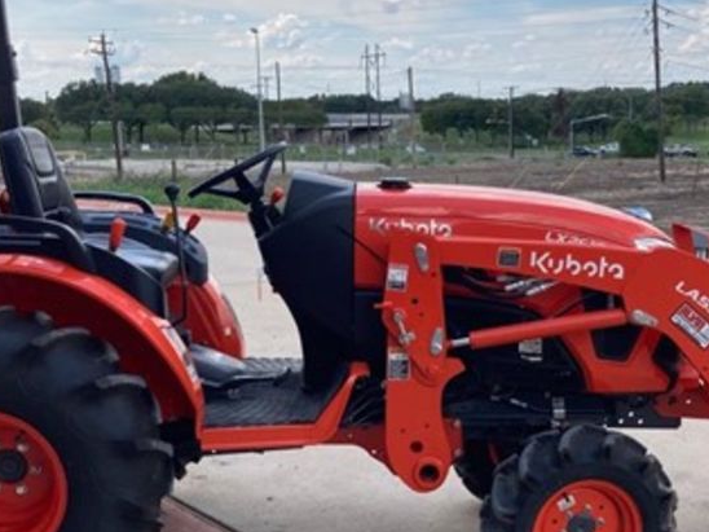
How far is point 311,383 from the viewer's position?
3.96 meters

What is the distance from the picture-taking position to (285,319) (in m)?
8.35

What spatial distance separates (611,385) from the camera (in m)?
3.68

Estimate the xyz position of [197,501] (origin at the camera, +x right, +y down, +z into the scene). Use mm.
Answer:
(-651, 981, 4584)

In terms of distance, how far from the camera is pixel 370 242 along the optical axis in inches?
144

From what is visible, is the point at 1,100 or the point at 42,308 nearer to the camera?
the point at 42,308

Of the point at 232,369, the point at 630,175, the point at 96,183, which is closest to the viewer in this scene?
the point at 232,369

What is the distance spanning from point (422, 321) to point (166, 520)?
1.53 m

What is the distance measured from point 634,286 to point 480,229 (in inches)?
21.0

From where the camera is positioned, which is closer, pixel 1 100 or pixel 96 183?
pixel 1 100

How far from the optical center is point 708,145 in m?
74.1

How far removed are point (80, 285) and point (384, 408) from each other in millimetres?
1060

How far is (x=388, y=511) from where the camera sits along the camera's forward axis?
444 centimetres

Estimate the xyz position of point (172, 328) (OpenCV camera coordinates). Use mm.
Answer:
(-609, 211, 3741)

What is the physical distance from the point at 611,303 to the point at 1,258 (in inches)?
77.1

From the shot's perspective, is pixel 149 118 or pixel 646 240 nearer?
pixel 646 240

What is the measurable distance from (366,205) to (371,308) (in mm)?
350

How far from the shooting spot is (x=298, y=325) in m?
3.89

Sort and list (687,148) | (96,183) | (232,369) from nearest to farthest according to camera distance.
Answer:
(232,369)
(96,183)
(687,148)

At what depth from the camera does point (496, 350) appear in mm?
3744

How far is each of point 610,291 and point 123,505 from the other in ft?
5.41

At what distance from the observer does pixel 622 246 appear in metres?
3.52

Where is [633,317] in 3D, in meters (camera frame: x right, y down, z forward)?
(0.90, 0.17, 3.48)
